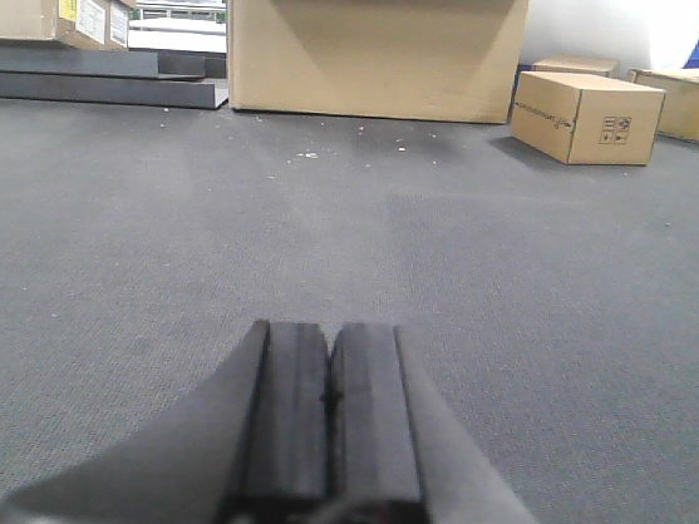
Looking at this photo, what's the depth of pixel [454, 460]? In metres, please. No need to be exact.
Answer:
0.08 metres.
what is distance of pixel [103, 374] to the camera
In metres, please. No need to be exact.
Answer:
0.33 metres.
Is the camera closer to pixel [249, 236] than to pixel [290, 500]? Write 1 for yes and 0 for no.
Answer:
0
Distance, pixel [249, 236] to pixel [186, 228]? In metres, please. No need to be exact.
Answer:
0.06 metres.
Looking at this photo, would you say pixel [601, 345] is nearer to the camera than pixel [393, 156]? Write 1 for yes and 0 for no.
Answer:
1
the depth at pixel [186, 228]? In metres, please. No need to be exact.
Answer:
0.52 metres.
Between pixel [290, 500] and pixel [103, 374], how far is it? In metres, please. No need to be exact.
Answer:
0.28 metres.
